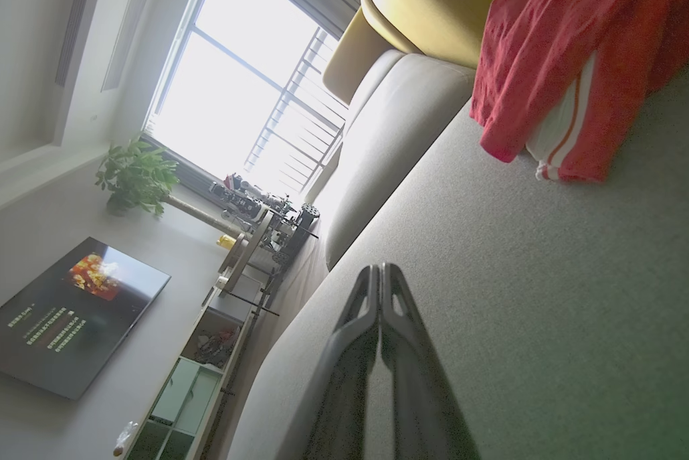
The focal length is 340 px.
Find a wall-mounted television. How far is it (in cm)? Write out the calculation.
Position in the image: (46, 340)
Opposite edges: (12, 376), (110, 247)
Size in the image = √((110 − 12)² + (376 − 247)²) = 162 px
True size ≈ 108.6 cm
Depth = focal length × true size / size in the image = 340 × 108.6 / 162 = 227.9 cm
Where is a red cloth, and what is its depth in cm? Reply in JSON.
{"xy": [635, 20], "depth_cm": 17.7}
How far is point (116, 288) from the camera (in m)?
2.558
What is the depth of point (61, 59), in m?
2.486
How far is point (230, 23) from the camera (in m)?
3.412
